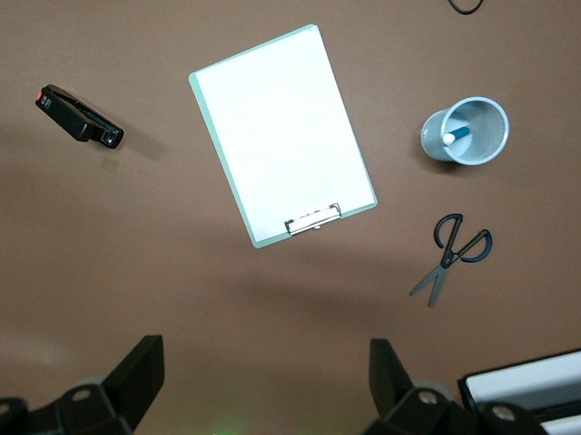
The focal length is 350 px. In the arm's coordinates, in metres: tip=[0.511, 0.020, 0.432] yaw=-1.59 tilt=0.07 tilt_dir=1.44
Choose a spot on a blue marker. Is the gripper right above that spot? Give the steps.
Blue marker: pixel (448, 138)
Going straight down, the gripper lands at: (300, 226)
Offset right in the image ≈ 0.198 m
Offset up in the image ≈ 0.131 m
Image right, in the arm's axes = (cos(yaw), sin(yaw)) = (cos(-1.59), sin(-1.59)) = (-0.019, -1.000)
Image up, in the arm's axes = (-sin(yaw), cos(yaw)) = (1.000, -0.019)
Move = offset right × image right + offset up × image up = 0.198 × (-0.019, -1.000) + 0.131 × (1.000, -0.019) = (0.127, -0.200) m
Target = tip + move = (0.511, 0.020) + (0.127, -0.200) = (0.638, -0.180) m
Length of the move = √(0.127² + (-0.200)²) = 0.237 m
Lined up (within 0.02 m)? 0.237 ≥ 0.02, so no
